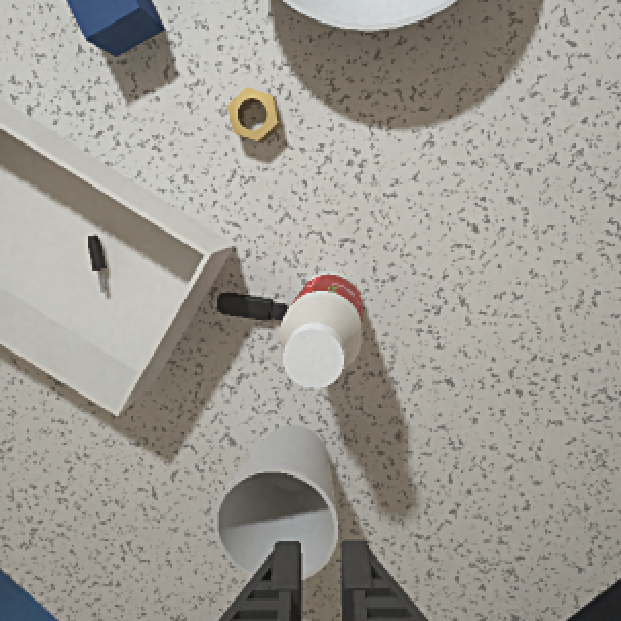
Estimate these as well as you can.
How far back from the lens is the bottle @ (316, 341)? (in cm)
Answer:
About 24.8 cm.
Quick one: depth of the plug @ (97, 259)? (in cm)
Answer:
About 38.3 cm.
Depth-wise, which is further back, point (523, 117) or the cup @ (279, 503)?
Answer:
The cup @ (279, 503).
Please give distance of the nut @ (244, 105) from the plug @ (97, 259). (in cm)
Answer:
About 15.8 cm.
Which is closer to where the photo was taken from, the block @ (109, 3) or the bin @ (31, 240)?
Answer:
The block.
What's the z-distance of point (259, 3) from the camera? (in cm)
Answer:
About 34.3 cm.
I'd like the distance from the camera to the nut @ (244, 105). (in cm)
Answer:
About 35.2 cm.
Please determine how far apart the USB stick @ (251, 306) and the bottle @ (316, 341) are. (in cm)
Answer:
About 14.3 cm.
